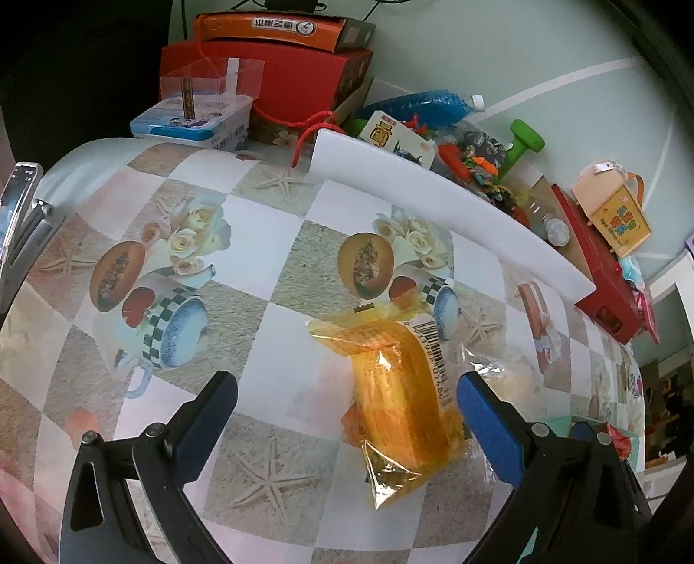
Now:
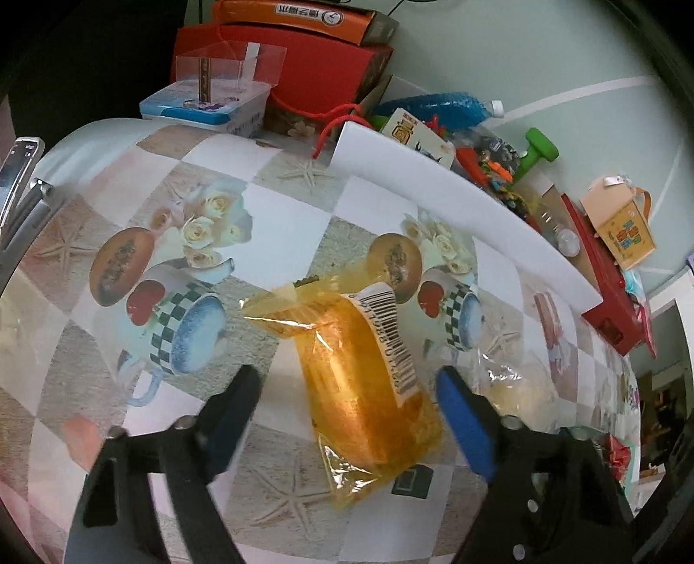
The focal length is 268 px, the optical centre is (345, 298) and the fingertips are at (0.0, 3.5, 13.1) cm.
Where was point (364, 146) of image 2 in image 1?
[338, 152]
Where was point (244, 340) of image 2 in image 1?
[224, 336]
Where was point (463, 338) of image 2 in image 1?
[439, 330]
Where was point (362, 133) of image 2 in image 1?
[335, 139]
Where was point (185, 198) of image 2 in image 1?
[171, 213]
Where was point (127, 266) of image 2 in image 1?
[122, 276]
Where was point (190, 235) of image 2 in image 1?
[176, 246]
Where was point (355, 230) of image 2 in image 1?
[327, 232]
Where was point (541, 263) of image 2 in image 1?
[526, 254]
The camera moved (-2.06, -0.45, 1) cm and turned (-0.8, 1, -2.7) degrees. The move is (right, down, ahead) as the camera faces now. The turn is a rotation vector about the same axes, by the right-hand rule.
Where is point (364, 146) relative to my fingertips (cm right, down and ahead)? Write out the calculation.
Match in image 1: (338, 152)
Lens distortion: too large to triangulate
Depth ~ 20.6 cm
Right of the camera ~ 1.6 cm
Down from the camera ~ -13.2 cm
Offset = (right, down, depth) - fingertips = (1.6, -13.2, 20.6) - (0.0, 3.5, 13.1) = (1.6, -16.7, 7.5) cm
Between the fingers? no
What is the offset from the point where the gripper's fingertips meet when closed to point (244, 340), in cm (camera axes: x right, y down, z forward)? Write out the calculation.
Match in image 1: (224, 336)
Lens distortion: too large to triangulate
Depth ~ 12.7 cm
Right of the camera ~ -5.1 cm
Down from the camera ~ 2.1 cm
Offset = (right, down, depth) - fingertips = (-5.1, 2.1, 12.7) - (0.0, 3.5, 13.1) = (-5.1, -1.4, -0.4) cm
Between the fingers? no
